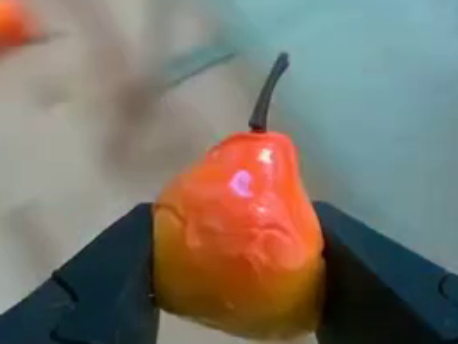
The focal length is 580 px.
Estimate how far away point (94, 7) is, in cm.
36.4
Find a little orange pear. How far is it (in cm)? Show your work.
Location: (236, 233)
Opposite edges: (154, 204), (306, 194)
Span in pixels = √((306 − 154)² + (204 − 194)²) = 152 px
Physical span ≈ 2.5 cm
Depth = focal length × physical span ÷ span in pixels = 580 × 2.5 ÷ 152 = 9.5 cm
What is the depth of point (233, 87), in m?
0.352
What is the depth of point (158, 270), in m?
0.091
